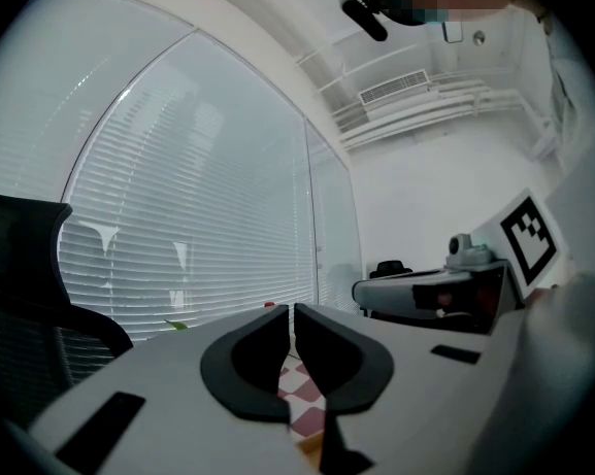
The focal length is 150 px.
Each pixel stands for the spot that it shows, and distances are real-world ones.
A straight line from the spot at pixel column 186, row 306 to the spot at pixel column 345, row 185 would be 1.83 metres long.
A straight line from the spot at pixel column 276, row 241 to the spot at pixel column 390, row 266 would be 1.64 metres long.
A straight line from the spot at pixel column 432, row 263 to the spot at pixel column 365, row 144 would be 1.96 metres long.
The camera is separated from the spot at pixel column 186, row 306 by 0.37 metres.
